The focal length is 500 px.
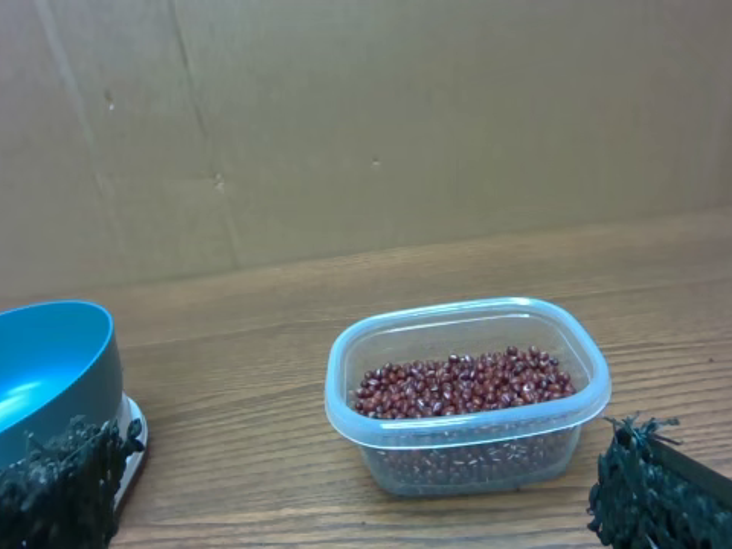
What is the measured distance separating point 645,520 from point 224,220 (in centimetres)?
59.0

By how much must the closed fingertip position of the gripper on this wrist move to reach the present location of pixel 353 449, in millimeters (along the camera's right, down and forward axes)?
(-9, 85, 244)

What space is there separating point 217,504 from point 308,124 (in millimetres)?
408

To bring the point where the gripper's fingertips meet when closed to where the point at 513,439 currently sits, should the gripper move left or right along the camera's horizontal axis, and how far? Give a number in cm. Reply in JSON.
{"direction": "right", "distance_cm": 7.6}

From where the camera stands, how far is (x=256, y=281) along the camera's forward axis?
23.74 inches

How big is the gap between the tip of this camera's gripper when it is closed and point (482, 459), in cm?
19.4

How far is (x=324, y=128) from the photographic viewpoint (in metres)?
0.569

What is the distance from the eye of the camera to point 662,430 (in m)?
0.313

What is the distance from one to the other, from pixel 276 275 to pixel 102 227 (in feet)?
0.756

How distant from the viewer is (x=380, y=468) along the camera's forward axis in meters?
0.280

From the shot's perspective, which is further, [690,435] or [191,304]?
[191,304]

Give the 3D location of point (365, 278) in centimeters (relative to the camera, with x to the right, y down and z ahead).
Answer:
(-0.1, 0.4, 56.9)

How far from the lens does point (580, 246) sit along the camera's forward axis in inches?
22.13

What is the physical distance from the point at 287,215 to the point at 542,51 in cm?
34.5

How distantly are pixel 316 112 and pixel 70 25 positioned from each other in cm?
27.4

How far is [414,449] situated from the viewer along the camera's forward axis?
25.3 cm

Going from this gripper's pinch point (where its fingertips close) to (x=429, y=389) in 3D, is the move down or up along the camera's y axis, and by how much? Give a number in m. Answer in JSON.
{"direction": "down", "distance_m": 0.039}

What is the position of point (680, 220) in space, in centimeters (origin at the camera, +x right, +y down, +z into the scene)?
(37.6, -6.5, 58.5)

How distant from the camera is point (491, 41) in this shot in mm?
527

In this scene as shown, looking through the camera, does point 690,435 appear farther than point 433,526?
Yes

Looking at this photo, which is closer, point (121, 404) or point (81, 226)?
point (121, 404)

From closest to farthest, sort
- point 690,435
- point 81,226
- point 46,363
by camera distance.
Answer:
point 690,435 < point 46,363 < point 81,226

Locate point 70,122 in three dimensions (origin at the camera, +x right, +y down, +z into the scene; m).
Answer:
(-0.341, -0.175, 0.566)

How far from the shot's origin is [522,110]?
0.559 m

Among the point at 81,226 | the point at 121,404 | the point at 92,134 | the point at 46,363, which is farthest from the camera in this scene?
the point at 81,226

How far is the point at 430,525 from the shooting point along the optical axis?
11.00 inches

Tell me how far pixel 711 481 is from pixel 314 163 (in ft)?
1.812
